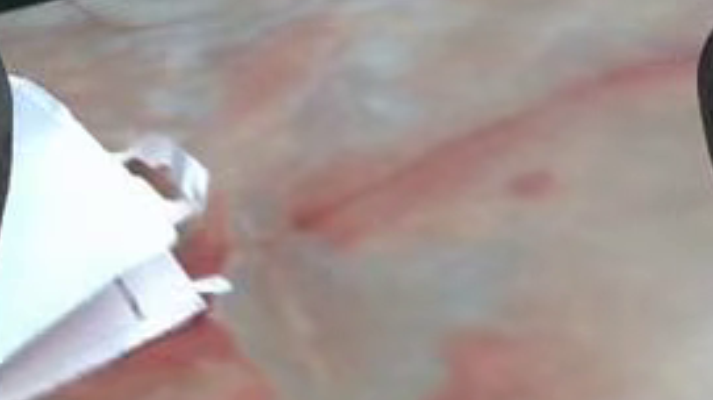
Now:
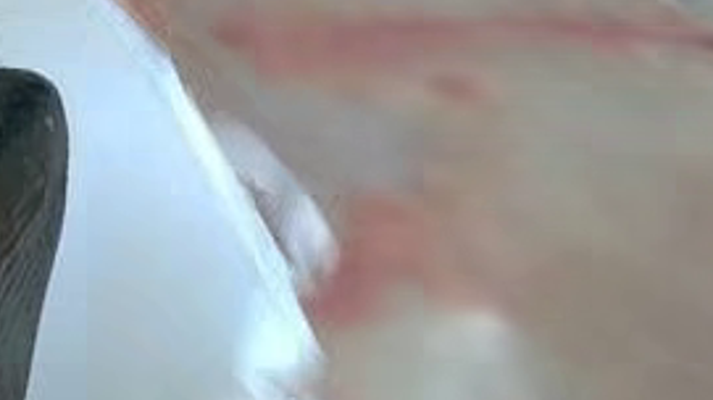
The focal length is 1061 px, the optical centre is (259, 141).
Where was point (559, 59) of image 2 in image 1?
[627, 113]
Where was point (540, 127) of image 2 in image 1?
[620, 195]
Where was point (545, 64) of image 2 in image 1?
[614, 124]
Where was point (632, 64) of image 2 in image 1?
hidden
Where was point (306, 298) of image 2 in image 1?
out of view
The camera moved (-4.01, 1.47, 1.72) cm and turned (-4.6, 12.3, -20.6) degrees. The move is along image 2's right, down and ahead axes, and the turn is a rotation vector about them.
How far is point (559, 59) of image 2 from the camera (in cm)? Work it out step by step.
In image 1: (627, 113)
Lens distortion: small
With the camera's turn undone = (627, 113) rotated by (4.6, -12.3, 20.6) degrees = (393, 118)
Disparity in x = 393 - 559 = -166 px
Pixels from centre = 393 - 259 = 134 px
Depth = (focal length * move right - pixels from centre * move ahead) / disparity = (1061 * (-4.01) - 134 * 1.72) / (-166) = (-4254.61 - 230.48) / (-166) = -4485.09 / (-166) = 27.0 cm
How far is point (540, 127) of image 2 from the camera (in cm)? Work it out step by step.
In image 1: (620, 195)
Lens distortion: small
With the camera's turn undone = (620, 195) rotated by (4.6, -12.3, 20.6) degrees = (359, 189)
Disparity in x = 359 - 540 = -181 px
Pixels from centre = 359 - 259 = 100 px
Depth = (focal length * move right - pixels from centre * move ahead) / disparity = (1061 * (-4.01) - 100 * 1.72) / (-181) = (-4254.61 - 172) / (-181) = -4426.61 / (-181) = 24.5 cm
